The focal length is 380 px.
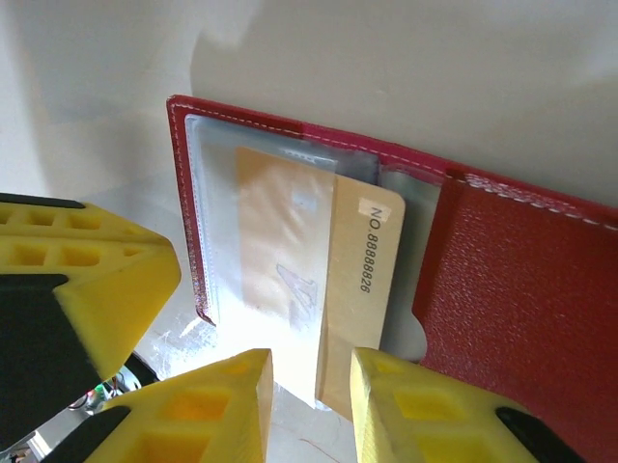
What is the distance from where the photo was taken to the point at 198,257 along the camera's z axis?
0.160 m

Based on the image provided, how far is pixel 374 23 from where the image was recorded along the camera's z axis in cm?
8.4

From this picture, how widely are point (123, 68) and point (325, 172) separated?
0.367 ft

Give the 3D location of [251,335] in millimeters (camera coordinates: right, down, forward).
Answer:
(-22, 41, 150)

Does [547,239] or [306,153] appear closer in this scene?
[547,239]

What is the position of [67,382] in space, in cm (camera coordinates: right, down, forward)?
(-6.7, 4.2, 10.5)

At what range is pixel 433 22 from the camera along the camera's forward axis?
0.077m

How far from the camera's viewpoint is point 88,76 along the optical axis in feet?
0.578

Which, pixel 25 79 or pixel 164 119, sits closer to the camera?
pixel 164 119

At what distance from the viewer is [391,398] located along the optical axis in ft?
0.218

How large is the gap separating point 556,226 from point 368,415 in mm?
51

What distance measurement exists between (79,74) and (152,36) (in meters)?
0.071

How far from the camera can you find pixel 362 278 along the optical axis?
10.2 cm

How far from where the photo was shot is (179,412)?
0.071 metres

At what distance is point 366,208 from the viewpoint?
93 mm

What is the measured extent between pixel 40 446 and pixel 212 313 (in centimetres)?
46.7

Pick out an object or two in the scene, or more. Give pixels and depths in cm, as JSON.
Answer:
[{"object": "credit cards", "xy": [366, 275], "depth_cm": 10.1}, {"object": "card holder", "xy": [521, 290], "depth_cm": 8.1}]

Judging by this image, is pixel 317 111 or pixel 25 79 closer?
pixel 317 111
